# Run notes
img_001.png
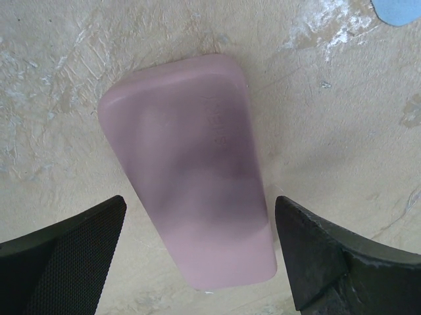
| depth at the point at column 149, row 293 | 252 millimeters |
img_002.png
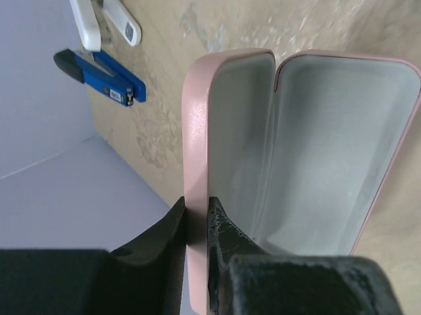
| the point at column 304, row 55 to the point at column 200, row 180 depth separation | 32 millimeters |
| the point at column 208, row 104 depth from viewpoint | 98 millimeters |
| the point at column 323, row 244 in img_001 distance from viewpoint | 87 millimeters |
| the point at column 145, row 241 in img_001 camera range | 207 millimeters |
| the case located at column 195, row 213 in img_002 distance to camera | 121 millimeters |
